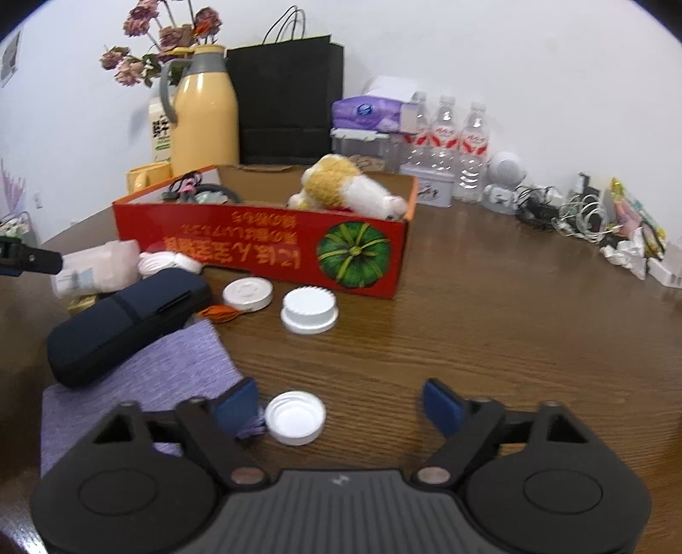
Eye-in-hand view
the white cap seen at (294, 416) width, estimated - 3 cm
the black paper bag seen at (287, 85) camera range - 51 cm
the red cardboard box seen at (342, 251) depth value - 25 cm
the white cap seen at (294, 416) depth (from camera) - 15 cm
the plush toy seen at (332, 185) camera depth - 30 cm
